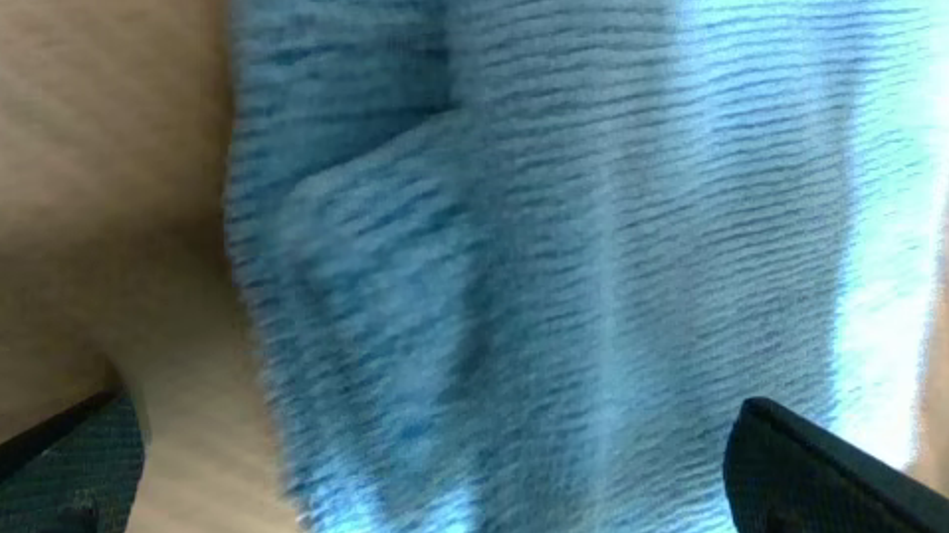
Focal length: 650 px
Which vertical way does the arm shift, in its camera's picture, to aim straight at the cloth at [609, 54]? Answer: up
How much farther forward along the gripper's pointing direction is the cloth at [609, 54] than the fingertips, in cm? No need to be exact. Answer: 1
